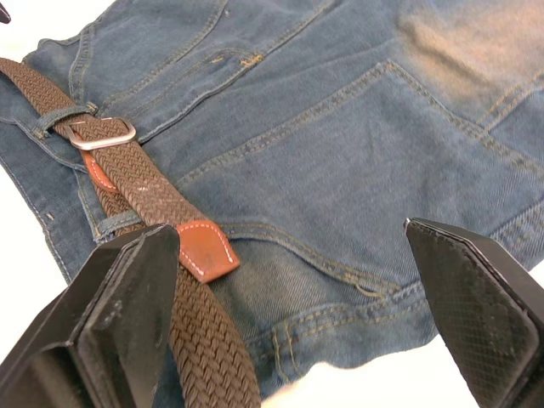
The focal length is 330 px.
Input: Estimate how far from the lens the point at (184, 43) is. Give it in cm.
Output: Approximately 30.8 centimeters.
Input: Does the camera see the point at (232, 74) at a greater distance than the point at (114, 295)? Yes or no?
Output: Yes.
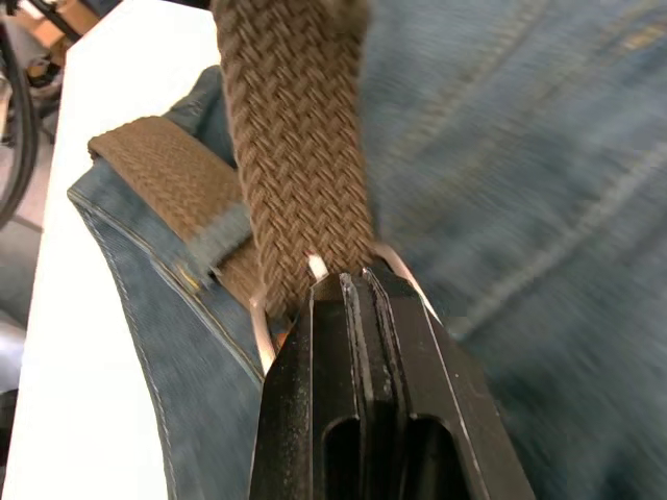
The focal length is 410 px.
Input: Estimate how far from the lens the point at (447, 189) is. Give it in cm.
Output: Approximately 11.4 centimeters.
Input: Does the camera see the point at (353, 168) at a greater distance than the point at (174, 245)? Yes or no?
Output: No.
